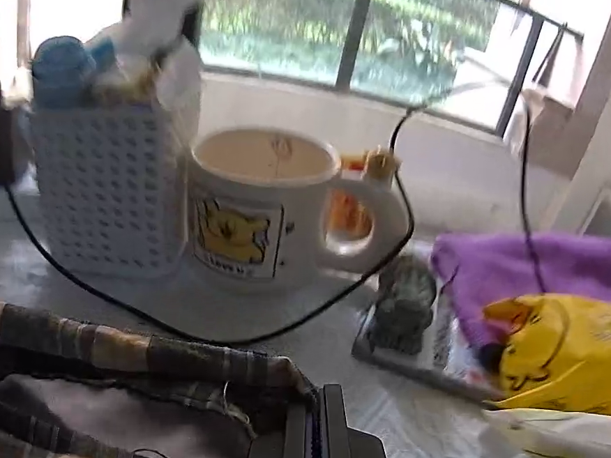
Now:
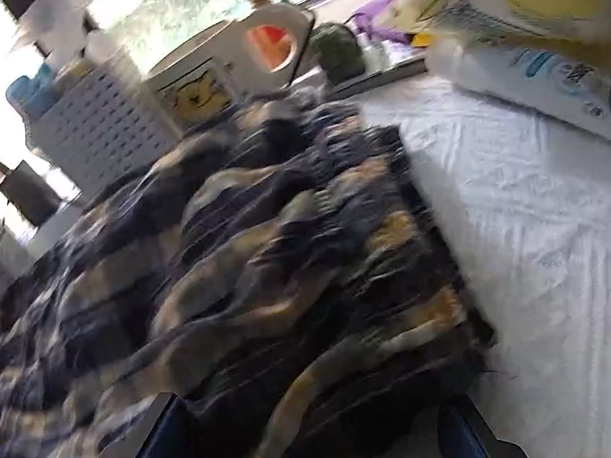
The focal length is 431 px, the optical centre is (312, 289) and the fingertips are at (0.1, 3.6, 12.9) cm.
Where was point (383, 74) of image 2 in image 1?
[432, 374]
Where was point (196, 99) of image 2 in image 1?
[230, 233]
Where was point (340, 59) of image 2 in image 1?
[403, 331]
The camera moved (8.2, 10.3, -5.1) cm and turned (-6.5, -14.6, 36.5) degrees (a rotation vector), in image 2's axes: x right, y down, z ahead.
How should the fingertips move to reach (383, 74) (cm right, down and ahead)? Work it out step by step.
Same point in image 1: (432, 374)
Lens distortion: large, but it has little effect on this depth
Corrected for the turn = (432, 374) rotated by (6.5, 14.6, -36.5) degrees = (570, 200)
Parallax in x = 570 − 383 = 187 px
Pixels from centre = 570 − 312 = 258 px
Depth = (focal length × move right − pixels from centre × move ahead) ÷ parallax = (431 × 8.2 − 258 × (-5.1)) ÷ 187 = (3534.2 − (-1315.8)) ÷ 187 = 4850 ÷ 187 = 25.9 cm
Right of the camera ≈ 4.7 cm
Down from the camera ≈ -14.4 cm
Offset = (right, down, depth) − fingertips = (4.7, -14.4, 25.9) − (0.1, 3.6, 12.9) = (4.6, -18.0, 13.0) cm
Is that point where the fingertips would close? no
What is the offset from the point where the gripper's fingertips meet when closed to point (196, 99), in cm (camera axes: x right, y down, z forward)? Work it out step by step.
Same point in image 1: (230, 233)
Lens distortion: too large to triangulate
Estimated depth ≈ 30.1 cm
Right of the camera ≈ -9.0 cm
Down from the camera ≈ -14.7 cm
Offset = (right, down, depth) − fingertips = (-9.0, -14.7, 30.1) − (0.1, 3.6, 12.9) = (-9.1, -18.3, 17.2) cm
Is that point where the fingertips would close? no
